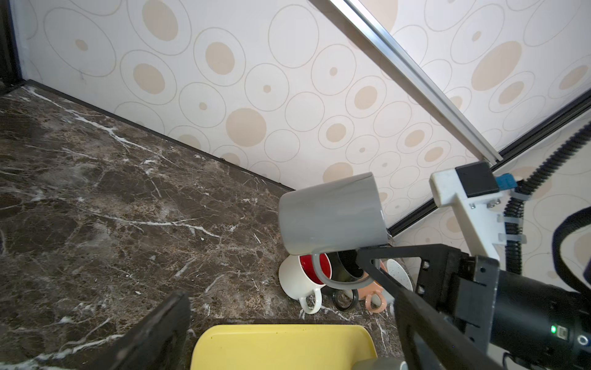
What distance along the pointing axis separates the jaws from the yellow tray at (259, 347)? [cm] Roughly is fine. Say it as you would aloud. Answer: thirteen centimetres
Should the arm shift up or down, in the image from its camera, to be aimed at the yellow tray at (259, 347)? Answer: down
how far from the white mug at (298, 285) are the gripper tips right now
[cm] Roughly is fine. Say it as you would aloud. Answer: thirty-three centimetres
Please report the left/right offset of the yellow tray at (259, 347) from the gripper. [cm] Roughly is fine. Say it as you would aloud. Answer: left: five centimetres
